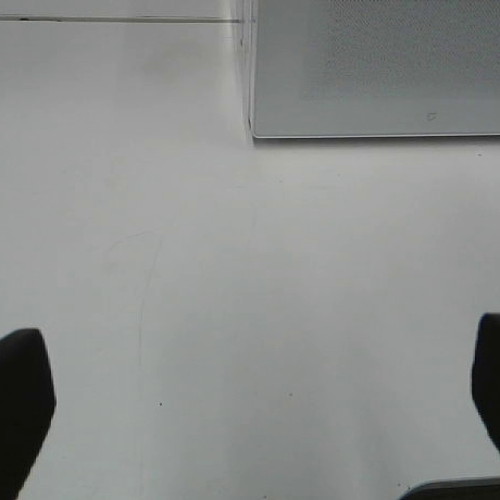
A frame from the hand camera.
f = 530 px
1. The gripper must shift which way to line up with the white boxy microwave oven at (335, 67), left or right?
Right.
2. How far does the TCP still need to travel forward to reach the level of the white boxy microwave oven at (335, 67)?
Approximately 394 mm.
